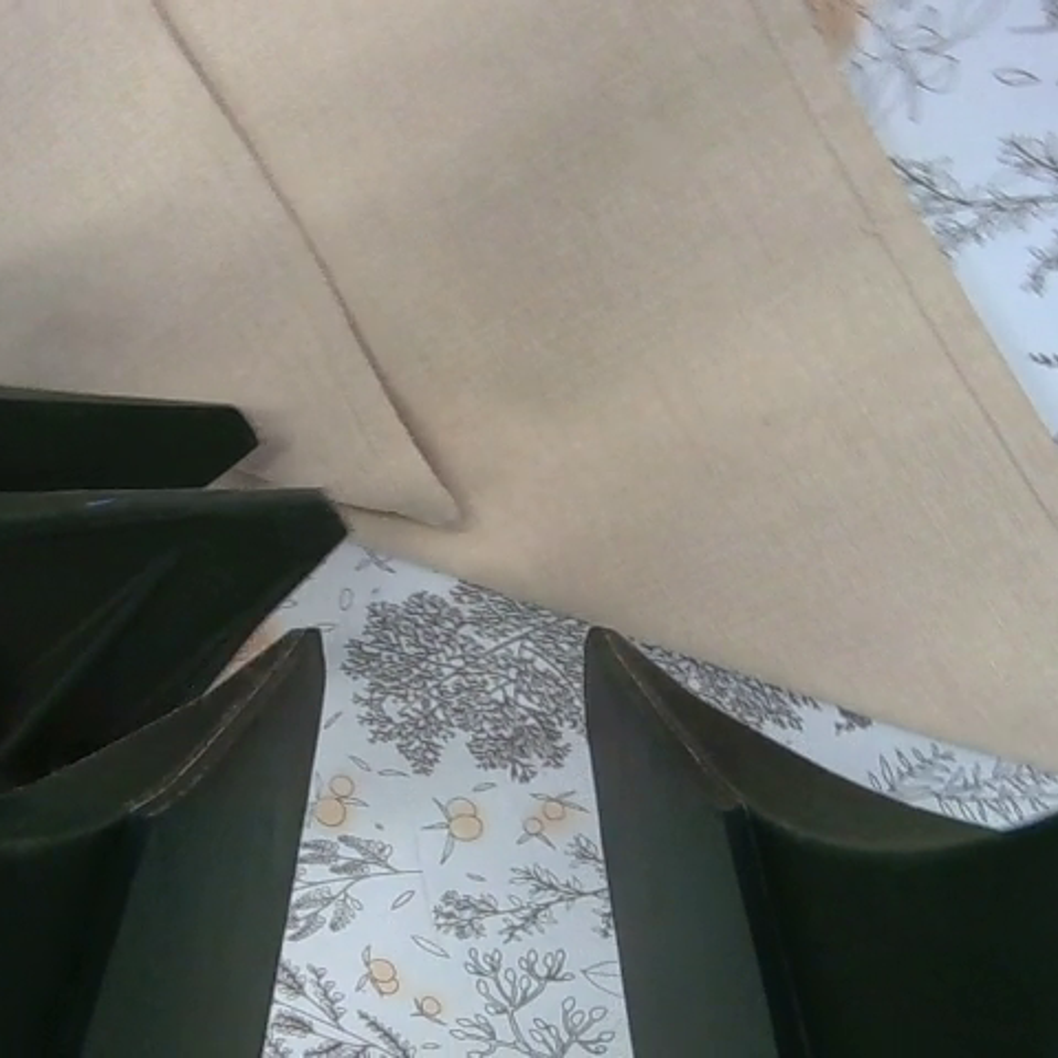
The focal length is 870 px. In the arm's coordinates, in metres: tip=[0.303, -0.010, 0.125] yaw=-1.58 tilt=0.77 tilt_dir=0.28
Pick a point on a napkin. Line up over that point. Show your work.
Napkin: pixel (635, 287)
Spot straight below the gripper: (559, 550)
Offset right in the picture ≈ 0.021 m
Offset up in the picture ≈ 0.075 m
Picture right, in the arm's axes = (cos(yaw), sin(yaw)) = (cos(-1.58), sin(-1.58)) = (-0.009, -1.000)
Picture up, in the arm's axes = (-sin(yaw), cos(yaw)) = (1.000, -0.009)
Move = offset right · picture right + offset up · picture up = 0.021 · (-0.009, -1.000) + 0.075 · (1.000, -0.009) = (0.075, -0.022) m
Goal = tip + move = (0.303, -0.010) + (0.075, -0.022) = (0.378, -0.032) m
Distance to move = √(0.075² + (-0.022)²) = 0.078 m
Lined up to begin with (within 0.02 m)? 0.078 ≥ 0.02, so no
